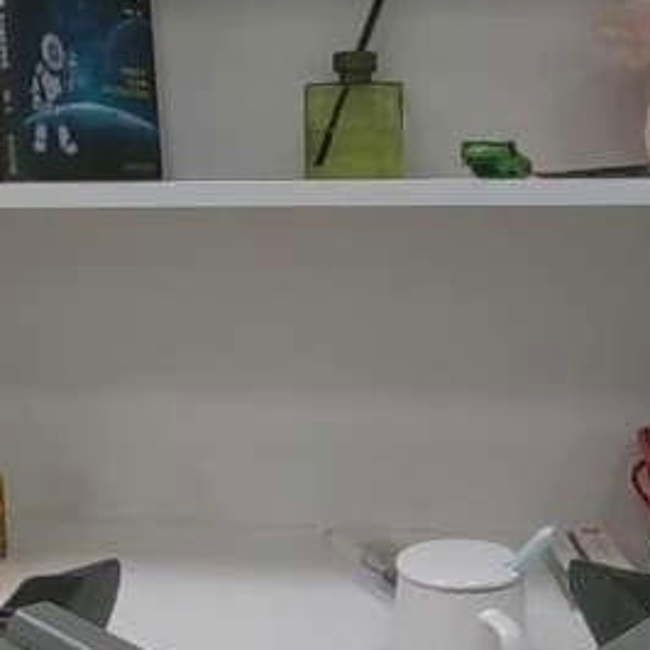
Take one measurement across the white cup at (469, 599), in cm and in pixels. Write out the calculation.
Real span ~ 8.1 cm
Opposite edges: (397, 599), (524, 599)
Apparent span = 524 - 397 = 127 px
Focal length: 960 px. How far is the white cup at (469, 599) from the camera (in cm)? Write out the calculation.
Distance = focal length * real span / apparent span = 960 * 8.1 / 127 = 61.2 cm
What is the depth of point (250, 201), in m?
0.692
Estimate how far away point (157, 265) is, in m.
0.956
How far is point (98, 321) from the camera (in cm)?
97.3
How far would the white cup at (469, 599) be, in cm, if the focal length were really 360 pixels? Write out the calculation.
Distance = focal length * real span / apparent span = 360 * 8.1 / 127 = 23.0 cm
